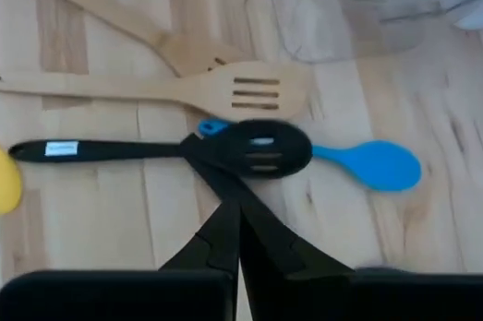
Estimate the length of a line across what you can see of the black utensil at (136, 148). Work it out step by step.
True size ≈ 26.6 cm
Endpoints: (9, 148), (311, 148)
Size in pixels = 311 - 9 = 302 px
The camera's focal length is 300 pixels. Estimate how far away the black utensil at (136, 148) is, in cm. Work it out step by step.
Depth = focal length * true size / size in pixels = 300 * 26.6 / 302 = 26.4 cm
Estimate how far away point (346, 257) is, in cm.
26.6
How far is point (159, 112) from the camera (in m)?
0.286
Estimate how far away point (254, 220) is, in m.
0.083
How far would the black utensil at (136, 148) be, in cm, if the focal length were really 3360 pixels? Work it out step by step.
Depth = focal length * true size / size in pixels = 3360 * 26.6 / 302 = 295.9 cm
